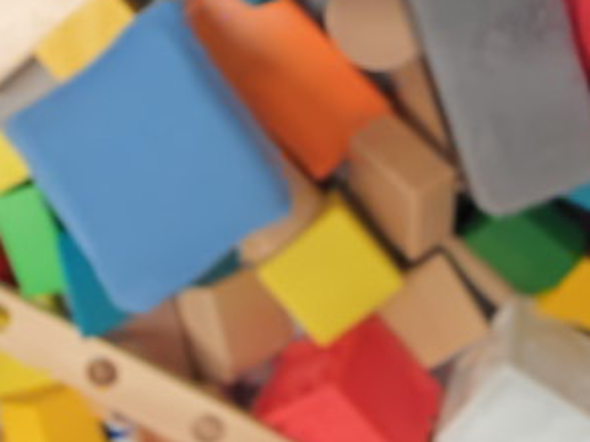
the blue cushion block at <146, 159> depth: 0.36 m.
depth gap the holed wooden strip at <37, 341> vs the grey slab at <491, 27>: 0.07 m.
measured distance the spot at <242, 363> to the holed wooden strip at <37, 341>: 0.09 m.
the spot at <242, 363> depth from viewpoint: 0.45 m.
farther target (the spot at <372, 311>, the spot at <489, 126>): The spot at <372, 311>.
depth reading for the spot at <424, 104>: 0.42 m.
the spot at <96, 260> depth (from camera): 0.36 m.
